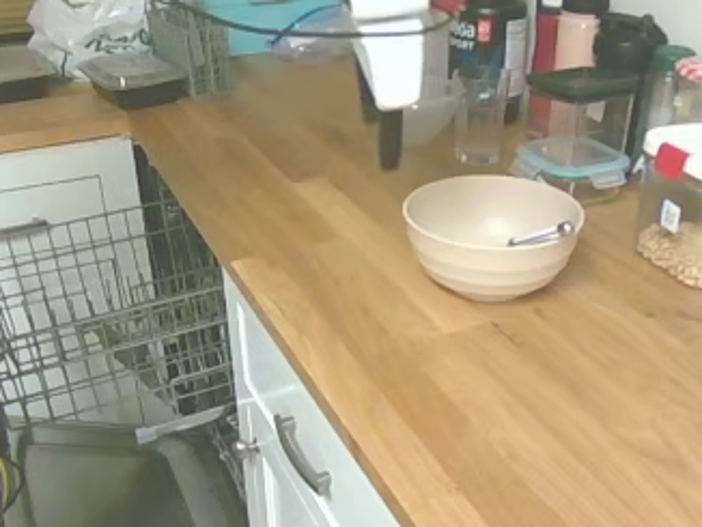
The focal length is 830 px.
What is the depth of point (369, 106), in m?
0.867
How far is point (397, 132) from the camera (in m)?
0.782
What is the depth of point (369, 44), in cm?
67.6
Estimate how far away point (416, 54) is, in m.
0.686
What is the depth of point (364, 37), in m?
0.676
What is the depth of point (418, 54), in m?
0.686
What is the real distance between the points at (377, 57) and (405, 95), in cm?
4.3
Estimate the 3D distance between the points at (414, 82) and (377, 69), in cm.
3.4
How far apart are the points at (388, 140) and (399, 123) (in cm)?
2.2
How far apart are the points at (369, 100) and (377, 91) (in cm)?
16.6
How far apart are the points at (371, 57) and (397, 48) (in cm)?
2.2
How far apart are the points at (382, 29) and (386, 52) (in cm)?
1.9
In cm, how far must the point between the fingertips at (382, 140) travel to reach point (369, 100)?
4.8
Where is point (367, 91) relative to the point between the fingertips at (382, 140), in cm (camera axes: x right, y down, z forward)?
-1.6, -5.2, 0.3
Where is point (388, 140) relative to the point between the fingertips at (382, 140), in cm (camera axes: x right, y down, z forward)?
0.6, 1.1, -6.2
